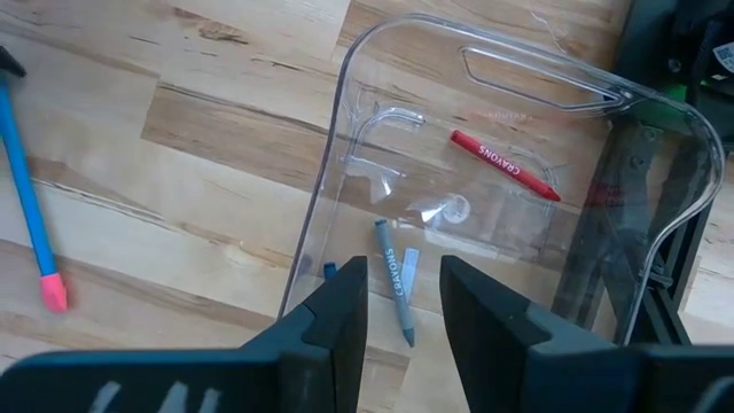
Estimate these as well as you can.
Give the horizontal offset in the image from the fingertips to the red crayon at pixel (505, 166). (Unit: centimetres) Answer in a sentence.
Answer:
The off-center distance of the red crayon at pixel (505, 166) from the gripper centerline is 7.8 cm right.
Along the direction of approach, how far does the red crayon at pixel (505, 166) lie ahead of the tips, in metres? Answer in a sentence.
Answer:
Measured along the approach axis, the fingertips are short of the red crayon at pixel (505, 166) by 0.151 m.
